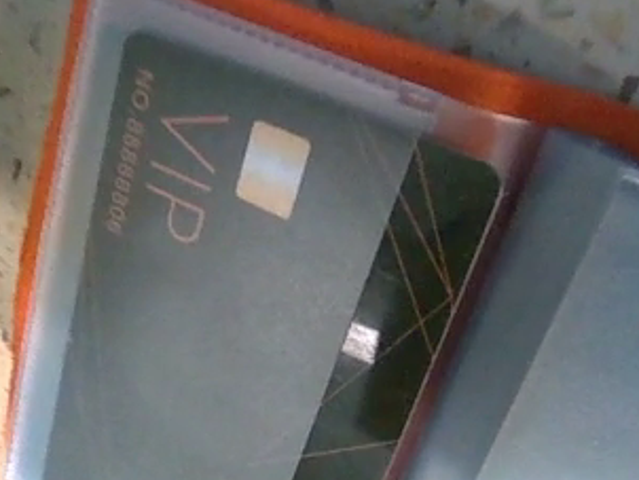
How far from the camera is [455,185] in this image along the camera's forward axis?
0.096 m

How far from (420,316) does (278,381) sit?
2.3 cm

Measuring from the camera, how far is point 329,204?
10.3cm

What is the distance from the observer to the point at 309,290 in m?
0.107

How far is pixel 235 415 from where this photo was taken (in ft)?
0.380

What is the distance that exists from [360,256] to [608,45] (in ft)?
0.123

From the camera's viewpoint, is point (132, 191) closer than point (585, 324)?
No

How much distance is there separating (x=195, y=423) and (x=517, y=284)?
0.169 ft

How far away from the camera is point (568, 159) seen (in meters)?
0.091

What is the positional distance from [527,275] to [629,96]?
2.4 cm

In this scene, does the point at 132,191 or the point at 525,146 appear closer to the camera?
the point at 525,146

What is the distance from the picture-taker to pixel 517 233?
9.5cm

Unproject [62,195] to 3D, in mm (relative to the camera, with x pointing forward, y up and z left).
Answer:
(122, 7, 39)

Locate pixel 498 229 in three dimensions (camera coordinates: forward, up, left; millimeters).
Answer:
(96, 1, -20)

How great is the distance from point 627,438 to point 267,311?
45mm

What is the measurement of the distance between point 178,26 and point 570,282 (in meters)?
0.058

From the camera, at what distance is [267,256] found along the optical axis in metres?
0.108

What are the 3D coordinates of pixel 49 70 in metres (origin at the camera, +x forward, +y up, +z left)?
(0.141, 0.030, 0.047)

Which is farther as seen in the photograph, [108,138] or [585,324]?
[108,138]

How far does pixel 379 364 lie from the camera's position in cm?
10.5

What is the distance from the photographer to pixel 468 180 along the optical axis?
96mm
